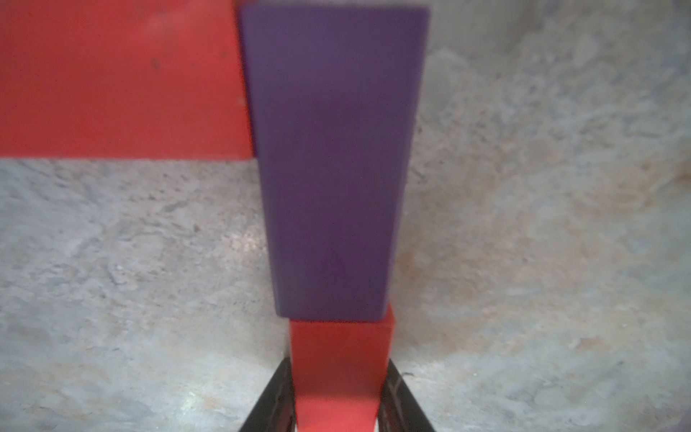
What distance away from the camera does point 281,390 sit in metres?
0.074

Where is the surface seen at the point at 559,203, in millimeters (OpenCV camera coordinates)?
(64, -6, 69)

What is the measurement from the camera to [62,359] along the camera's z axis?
0.322 ft

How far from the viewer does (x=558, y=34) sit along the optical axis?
52mm

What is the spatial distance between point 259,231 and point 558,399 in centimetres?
14.8

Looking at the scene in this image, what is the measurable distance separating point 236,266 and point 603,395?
0.545 ft

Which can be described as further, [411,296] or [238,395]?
[238,395]

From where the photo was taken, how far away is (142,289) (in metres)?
0.082

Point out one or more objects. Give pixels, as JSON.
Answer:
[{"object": "long red block", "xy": [119, 79]}, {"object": "purple block", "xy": [332, 161]}]

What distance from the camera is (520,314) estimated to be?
8.7cm

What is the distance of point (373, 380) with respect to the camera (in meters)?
0.078

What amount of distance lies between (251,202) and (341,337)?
0.044 meters

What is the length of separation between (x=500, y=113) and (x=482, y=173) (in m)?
0.014

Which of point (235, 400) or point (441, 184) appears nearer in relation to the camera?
point (441, 184)

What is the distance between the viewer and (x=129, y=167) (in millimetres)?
64

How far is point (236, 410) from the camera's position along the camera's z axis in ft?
0.371

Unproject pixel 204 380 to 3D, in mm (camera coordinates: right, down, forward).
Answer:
(-56, 61, 104)
